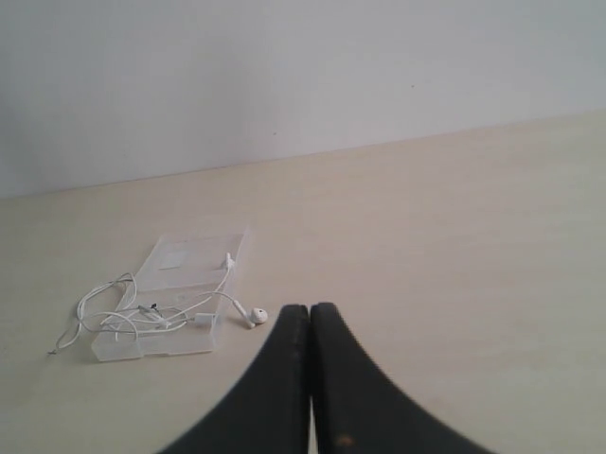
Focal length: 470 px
So how far away from us is the spot at (146, 163) in this picture (millimetres)? Digits only.
=> 764
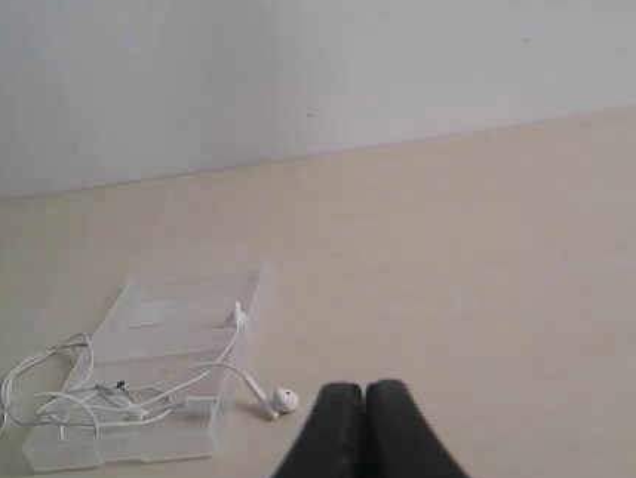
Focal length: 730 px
So how far away from us is the spot at (604, 379) in this picture (millimetres)? Digits only.
=> 395
